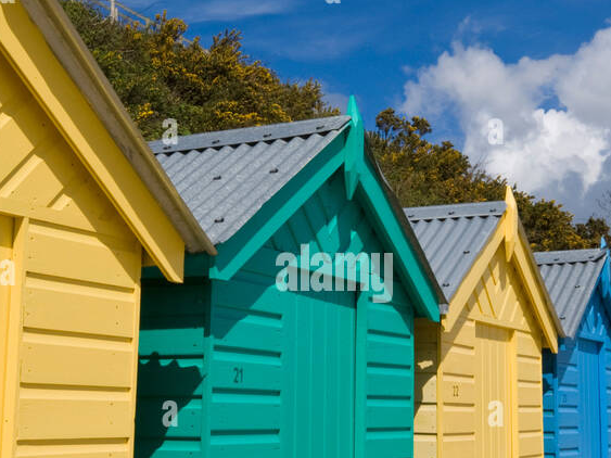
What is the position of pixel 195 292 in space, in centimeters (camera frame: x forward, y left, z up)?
(416, 51, -30)

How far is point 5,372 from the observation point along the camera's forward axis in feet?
10.8

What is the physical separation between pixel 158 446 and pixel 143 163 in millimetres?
1295

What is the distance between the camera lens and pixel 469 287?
6519 millimetres

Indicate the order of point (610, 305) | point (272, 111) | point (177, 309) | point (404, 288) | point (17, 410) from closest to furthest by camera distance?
point (17, 410)
point (177, 309)
point (404, 288)
point (610, 305)
point (272, 111)

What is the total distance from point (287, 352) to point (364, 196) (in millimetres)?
1256

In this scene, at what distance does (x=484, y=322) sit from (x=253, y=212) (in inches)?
123

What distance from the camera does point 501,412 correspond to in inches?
277

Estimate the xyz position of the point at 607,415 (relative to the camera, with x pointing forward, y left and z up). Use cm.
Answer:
(901, -311, -192)

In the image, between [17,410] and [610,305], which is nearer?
[17,410]

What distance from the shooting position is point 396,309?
227 inches

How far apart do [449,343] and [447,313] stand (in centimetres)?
28

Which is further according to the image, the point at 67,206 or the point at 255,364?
the point at 255,364

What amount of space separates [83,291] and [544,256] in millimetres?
6698

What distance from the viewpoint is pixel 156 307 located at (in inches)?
168

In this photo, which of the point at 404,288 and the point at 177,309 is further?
the point at 404,288

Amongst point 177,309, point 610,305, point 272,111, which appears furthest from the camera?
point 272,111

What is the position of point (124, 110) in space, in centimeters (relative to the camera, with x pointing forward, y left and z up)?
(384, 75, 49)

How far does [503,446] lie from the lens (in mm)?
6993

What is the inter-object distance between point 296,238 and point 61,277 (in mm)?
1650

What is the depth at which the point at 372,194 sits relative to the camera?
5.48 meters

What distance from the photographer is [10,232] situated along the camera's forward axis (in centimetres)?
340

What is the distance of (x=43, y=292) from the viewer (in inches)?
135
